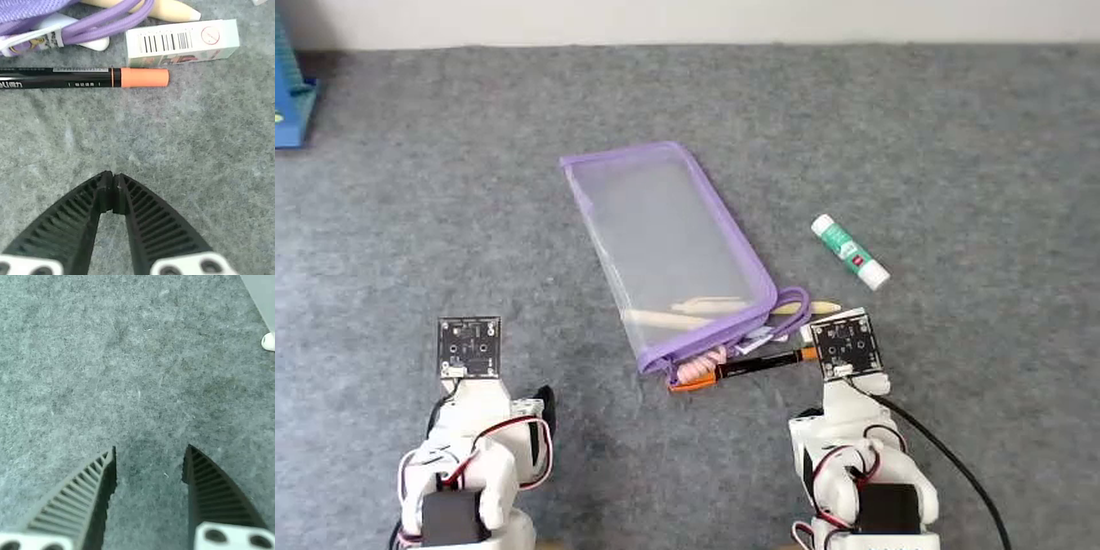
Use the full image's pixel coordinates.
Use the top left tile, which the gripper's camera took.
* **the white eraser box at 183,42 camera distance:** 13.6 cm
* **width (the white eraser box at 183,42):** 2.0 cm
